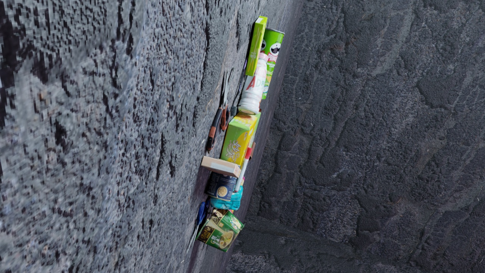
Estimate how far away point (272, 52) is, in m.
1.155
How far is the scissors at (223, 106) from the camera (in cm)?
86.0
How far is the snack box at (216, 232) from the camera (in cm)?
110.1
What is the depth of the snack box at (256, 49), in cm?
101.7
